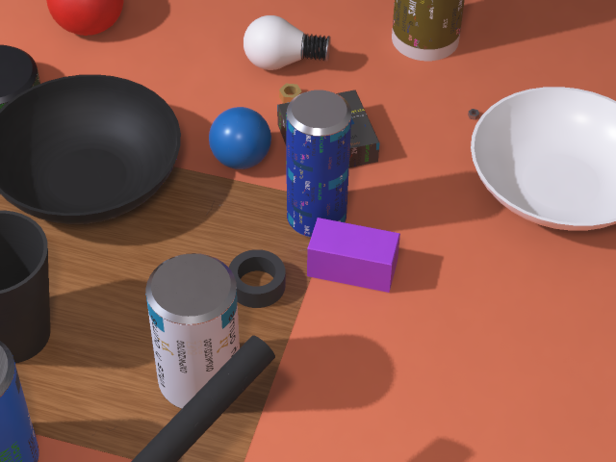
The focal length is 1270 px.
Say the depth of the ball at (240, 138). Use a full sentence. The photo places the ball at (240, 138) at a depth of 1129 mm.
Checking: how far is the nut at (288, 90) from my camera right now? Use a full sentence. The nut at (288, 90) sits 1235 mm from the camera.
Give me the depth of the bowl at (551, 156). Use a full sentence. The distance from the camera to the bowl at (551, 156) is 1181 mm.
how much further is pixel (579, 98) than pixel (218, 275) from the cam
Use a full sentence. Along the optical axis, pixel (579, 98) is offset behind pixel (218, 275) by 256 mm.
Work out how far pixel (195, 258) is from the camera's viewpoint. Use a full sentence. The z-distance from the camera to pixel (195, 258) is 943 mm.
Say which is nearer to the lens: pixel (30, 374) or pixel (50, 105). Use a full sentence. Between pixel (30, 374) and pixel (50, 105), the one that comes first in depth is pixel (30, 374).
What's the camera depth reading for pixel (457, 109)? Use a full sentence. Pixel (457, 109) sits 1227 mm from the camera.
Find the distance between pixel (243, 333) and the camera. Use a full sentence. Along the camera's viewing axis, pixel (243, 333) is 1049 mm out.
